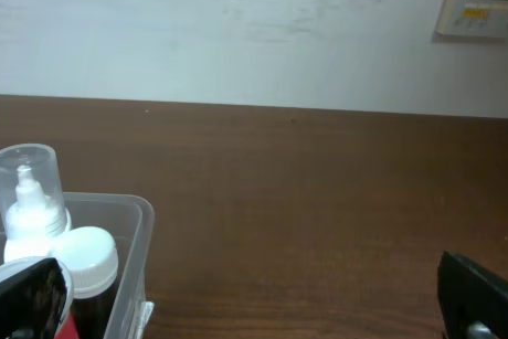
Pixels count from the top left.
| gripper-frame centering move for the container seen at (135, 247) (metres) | left by 0.055; down by 0.059 |
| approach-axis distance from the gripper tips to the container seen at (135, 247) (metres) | 0.081 |
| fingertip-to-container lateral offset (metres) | left by 0.055 |
